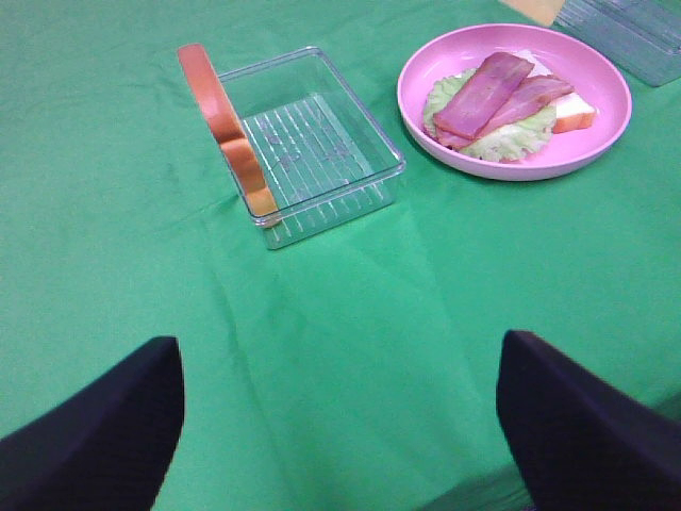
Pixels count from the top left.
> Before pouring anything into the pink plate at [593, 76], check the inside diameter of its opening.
20 cm
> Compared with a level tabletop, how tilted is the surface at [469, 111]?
12°
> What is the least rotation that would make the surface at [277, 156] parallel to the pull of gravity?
90°
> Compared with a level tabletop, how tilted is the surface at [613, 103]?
46°
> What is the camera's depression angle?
55°
